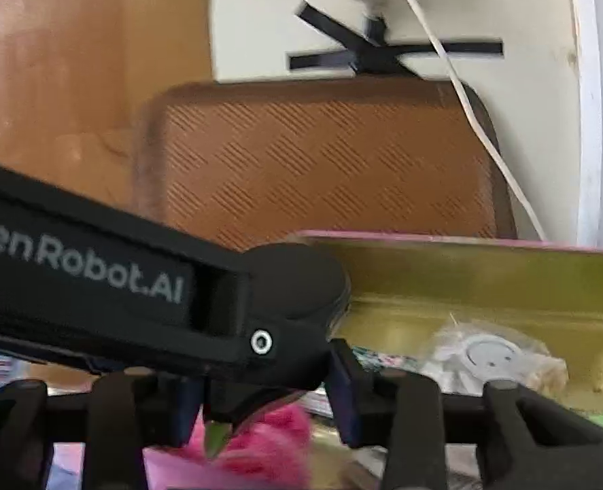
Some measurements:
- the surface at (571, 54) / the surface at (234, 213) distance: 16.5 inches.
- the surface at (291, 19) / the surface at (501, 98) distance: 9.3 inches.
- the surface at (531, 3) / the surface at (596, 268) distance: 12.2 inches.
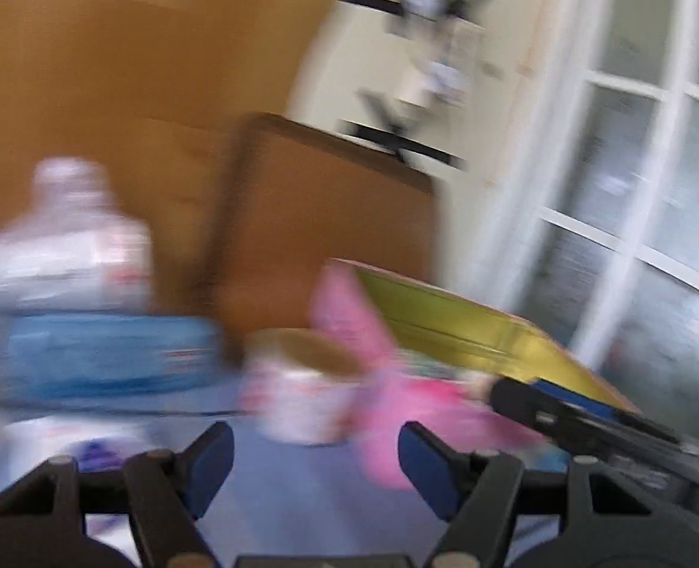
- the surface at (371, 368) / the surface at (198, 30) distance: 15.2 inches.
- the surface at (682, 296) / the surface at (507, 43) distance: 19.3 inches.
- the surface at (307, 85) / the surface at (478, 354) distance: 16.9 inches.
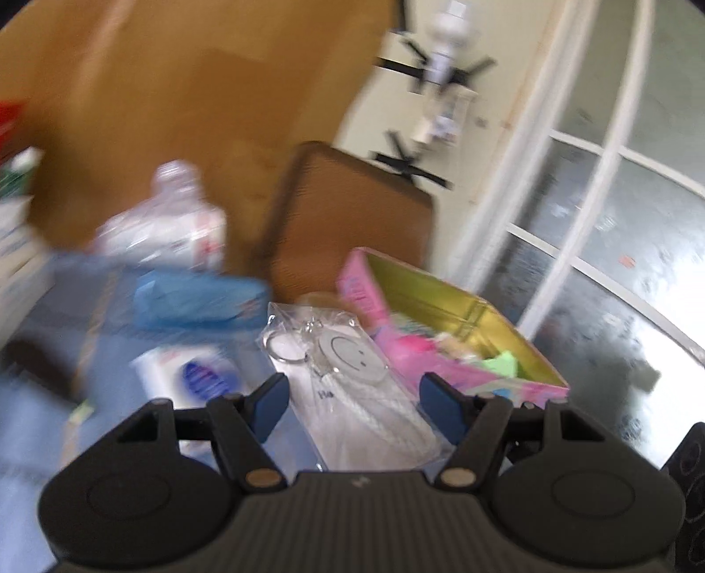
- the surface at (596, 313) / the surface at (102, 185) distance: 34.7 inches.
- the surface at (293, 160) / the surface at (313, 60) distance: 6.6 inches.
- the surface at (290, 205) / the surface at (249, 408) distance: 17.2 inches.
